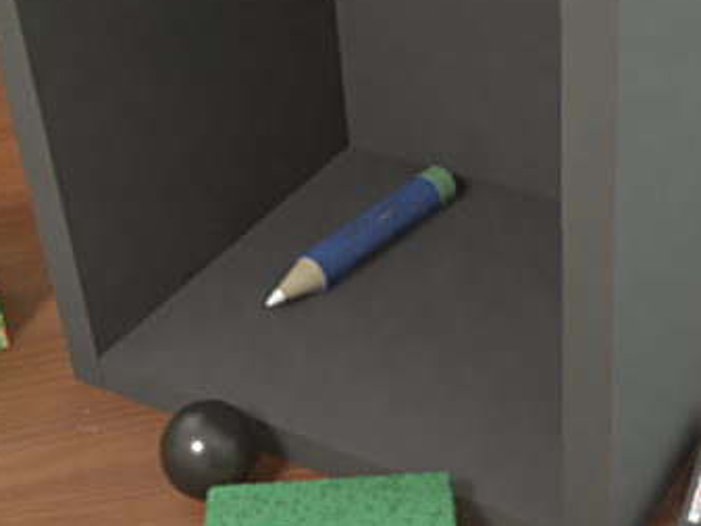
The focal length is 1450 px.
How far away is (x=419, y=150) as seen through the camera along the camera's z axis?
0.737m

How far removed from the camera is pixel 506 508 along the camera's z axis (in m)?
0.536

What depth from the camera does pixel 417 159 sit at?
741mm

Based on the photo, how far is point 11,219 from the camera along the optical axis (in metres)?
0.764

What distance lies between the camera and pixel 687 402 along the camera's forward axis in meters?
0.551

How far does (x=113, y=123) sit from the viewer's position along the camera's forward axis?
59.9 cm
